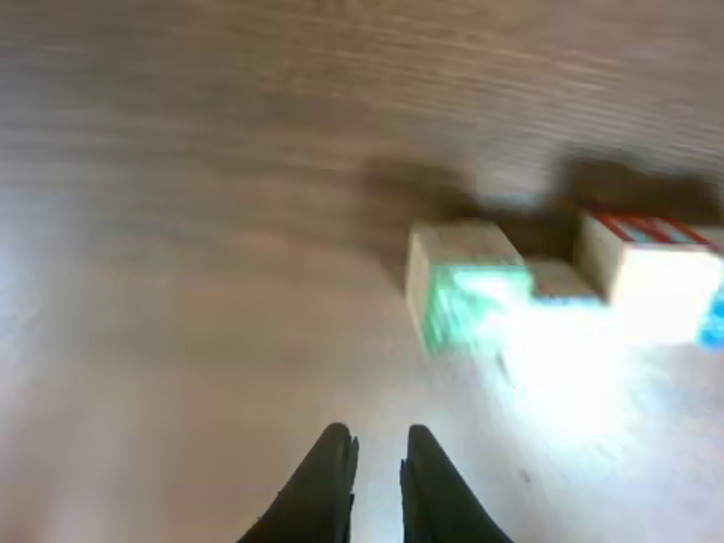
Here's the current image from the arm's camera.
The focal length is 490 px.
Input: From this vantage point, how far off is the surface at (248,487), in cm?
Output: approx. 21.6 cm
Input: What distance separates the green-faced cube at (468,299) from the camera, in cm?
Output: approx. 13.4 cm
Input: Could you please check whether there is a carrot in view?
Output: No, there is no carrot in view.
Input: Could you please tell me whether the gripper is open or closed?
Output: Slightly open
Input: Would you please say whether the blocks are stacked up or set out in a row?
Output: Set out in a row
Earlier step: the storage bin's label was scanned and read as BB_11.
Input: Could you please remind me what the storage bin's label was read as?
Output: The storage bin's label was read as BB_11.
